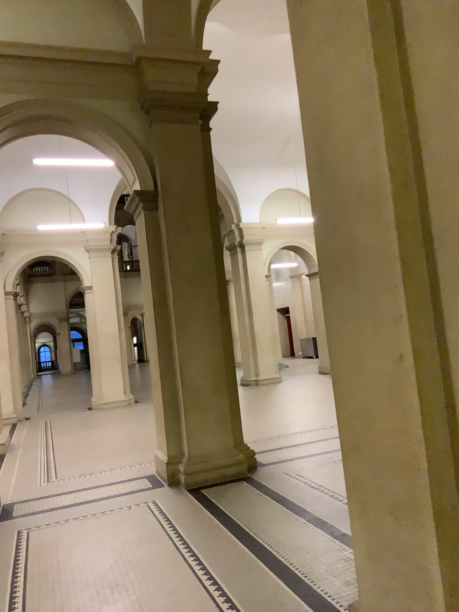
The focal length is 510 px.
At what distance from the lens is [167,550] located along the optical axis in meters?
3.69

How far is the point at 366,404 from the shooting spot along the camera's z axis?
1.96 metres

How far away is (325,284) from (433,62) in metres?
0.90

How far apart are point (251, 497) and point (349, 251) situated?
10.8ft

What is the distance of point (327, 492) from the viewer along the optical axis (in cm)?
453

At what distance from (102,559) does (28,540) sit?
93 cm

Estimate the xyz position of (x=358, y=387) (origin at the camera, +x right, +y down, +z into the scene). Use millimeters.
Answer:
(513, 346, 1999)

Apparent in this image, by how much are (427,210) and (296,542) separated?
2.74 meters

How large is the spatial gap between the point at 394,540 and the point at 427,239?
3.59ft

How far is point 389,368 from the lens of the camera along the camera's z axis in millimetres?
1821

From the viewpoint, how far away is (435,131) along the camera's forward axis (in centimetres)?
165

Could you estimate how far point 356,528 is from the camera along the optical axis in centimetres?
209

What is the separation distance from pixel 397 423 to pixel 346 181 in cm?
92

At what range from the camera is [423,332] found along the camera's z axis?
173 centimetres

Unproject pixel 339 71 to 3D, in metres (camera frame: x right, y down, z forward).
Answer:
(0.43, -0.88, 1.96)

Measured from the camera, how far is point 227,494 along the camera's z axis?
476cm

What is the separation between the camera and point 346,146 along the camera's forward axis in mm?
1952

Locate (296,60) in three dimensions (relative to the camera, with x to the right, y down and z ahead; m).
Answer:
(0.30, -1.04, 2.21)
